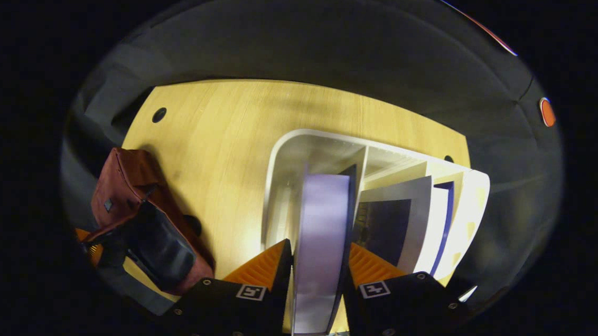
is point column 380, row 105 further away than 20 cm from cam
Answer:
Yep.
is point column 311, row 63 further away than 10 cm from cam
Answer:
Yep.
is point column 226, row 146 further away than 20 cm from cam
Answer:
Yep.
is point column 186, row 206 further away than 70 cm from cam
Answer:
Nope.
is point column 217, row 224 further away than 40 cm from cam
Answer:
Nope.
